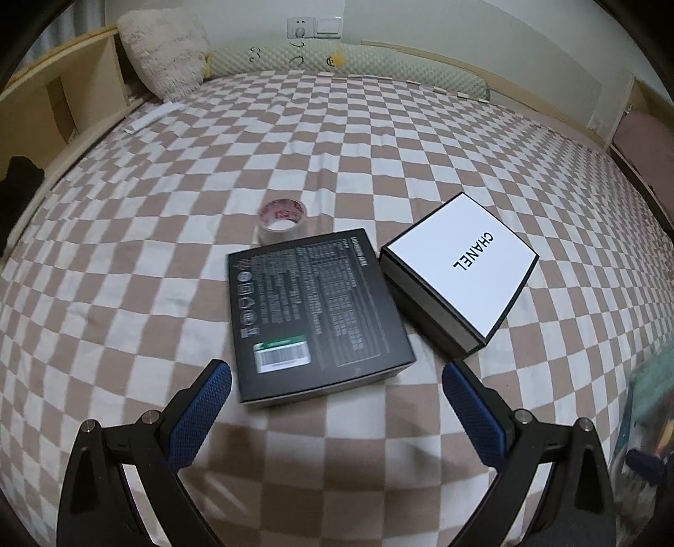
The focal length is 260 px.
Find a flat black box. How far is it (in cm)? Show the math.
Location: (316, 311)
Edges: (231, 334), (391, 298)
Apparent size = sqrt((391 - 231)**2 + (334 - 298)**2) = 164 px
Real size ~ 9.6 cm
Depth = focal length * real size / apparent size = 260 * 9.6 / 164 = 15.2 cm
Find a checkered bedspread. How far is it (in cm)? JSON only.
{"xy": [337, 147], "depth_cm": 31.2}
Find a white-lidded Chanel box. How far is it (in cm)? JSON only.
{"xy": [458, 269], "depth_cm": 16.0}
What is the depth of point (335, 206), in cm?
25.0
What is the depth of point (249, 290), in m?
0.152
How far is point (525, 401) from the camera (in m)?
0.152
